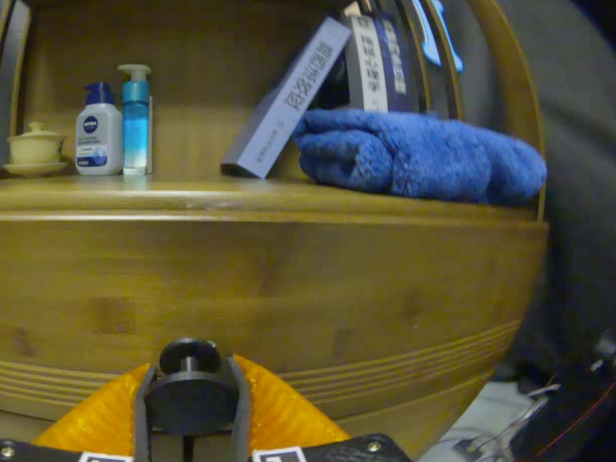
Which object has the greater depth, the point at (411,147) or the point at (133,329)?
The point at (411,147)
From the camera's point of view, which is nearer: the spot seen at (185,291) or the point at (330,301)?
The spot seen at (185,291)
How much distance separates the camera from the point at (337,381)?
About 0.175 m
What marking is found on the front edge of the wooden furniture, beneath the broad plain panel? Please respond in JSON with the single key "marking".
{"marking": "parallel horizontal grooves"}
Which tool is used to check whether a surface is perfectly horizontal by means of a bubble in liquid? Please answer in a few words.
A spirit level
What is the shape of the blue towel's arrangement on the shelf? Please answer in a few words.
A rolled or folded bundle
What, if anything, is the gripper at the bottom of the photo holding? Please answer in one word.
Nothing
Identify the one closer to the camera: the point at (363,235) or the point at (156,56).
The point at (363,235)
